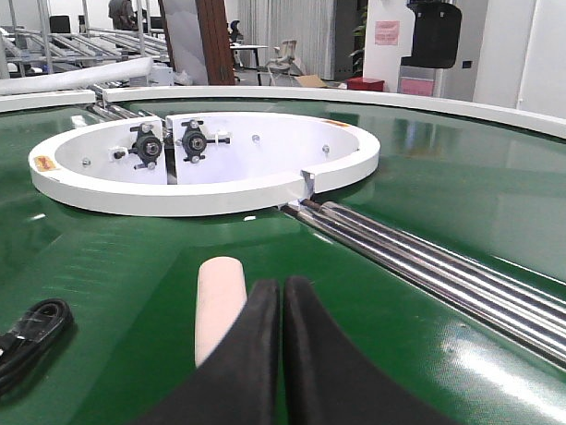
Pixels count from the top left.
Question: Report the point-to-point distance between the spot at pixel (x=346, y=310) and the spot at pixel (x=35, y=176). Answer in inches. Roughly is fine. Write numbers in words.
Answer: twenty-one inches

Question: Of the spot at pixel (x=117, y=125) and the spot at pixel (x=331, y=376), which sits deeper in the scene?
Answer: the spot at pixel (x=117, y=125)

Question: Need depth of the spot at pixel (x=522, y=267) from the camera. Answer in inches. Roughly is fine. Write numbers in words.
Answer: twenty-one inches

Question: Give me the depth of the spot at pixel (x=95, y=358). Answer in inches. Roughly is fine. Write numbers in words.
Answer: fifteen inches

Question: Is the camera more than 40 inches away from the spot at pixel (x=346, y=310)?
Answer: no

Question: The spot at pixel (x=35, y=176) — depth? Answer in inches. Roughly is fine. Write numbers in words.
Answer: twenty-seven inches

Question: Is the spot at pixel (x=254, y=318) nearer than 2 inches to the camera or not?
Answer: no

